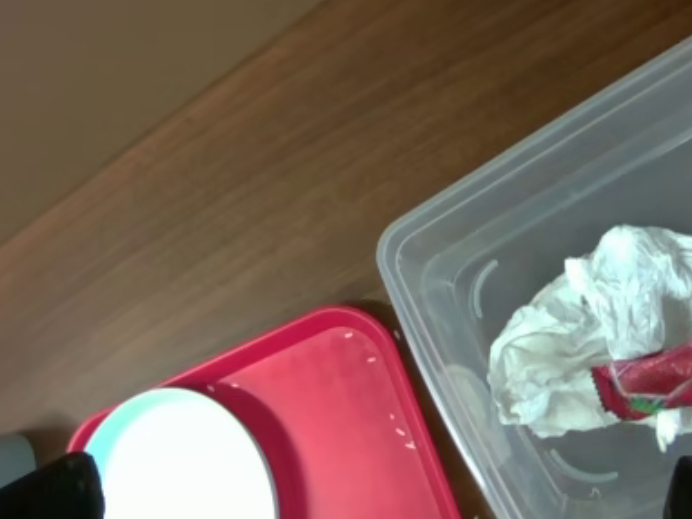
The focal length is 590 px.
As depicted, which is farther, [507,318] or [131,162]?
[131,162]

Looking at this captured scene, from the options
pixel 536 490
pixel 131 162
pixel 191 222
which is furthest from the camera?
pixel 131 162

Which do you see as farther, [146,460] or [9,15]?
[146,460]

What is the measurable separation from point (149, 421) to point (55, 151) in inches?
9.52

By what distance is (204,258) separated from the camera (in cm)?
48.3

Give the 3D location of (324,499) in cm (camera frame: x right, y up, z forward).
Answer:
(-1.4, -16.3, 39.8)

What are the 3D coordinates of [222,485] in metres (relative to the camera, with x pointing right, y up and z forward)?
(-0.089, -0.165, 0.434)

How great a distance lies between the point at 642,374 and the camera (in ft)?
0.928

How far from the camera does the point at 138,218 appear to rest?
0.522 m

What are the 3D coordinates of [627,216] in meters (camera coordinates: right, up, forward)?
(0.173, 0.026, 0.350)

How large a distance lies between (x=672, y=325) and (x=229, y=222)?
12.87 inches

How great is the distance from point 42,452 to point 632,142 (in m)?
0.516

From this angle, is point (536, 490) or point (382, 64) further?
point (382, 64)

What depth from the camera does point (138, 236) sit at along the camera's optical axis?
1.698ft

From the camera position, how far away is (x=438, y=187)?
1.350ft

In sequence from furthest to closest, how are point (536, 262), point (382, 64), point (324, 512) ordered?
point (382, 64) → point (324, 512) → point (536, 262)

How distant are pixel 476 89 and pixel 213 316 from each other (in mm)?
262

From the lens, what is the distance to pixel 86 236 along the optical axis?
0.543 m

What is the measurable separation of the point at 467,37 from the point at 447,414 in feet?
0.922

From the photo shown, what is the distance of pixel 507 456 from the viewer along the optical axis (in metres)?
0.347

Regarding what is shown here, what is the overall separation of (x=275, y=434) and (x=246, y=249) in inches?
5.63

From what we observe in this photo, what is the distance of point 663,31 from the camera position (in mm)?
368

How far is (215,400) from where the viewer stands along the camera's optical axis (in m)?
0.447
